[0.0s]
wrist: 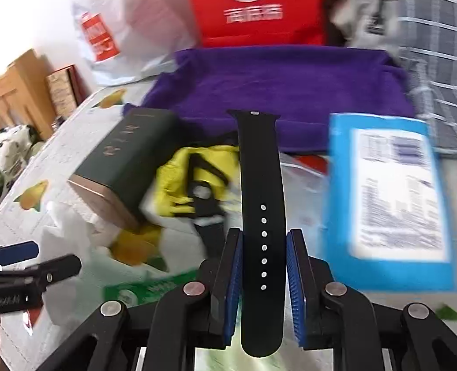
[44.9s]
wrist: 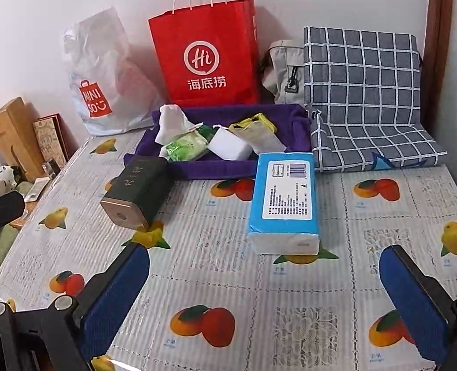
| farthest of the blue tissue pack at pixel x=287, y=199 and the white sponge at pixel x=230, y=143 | the white sponge |
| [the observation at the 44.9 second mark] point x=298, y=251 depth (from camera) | 34.8 centimetres |
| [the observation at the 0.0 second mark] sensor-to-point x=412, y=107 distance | 24.4 centimetres |
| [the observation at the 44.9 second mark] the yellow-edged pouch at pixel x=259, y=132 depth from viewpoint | 53.7 centimetres |
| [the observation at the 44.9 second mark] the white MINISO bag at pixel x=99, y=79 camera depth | 55.4 centimetres |
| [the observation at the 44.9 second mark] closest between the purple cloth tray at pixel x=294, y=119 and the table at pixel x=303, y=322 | the table |
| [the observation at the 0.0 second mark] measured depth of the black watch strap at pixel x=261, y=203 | 12.4 centimetres |
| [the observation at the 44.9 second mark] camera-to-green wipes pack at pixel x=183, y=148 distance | 52.1 centimetres |
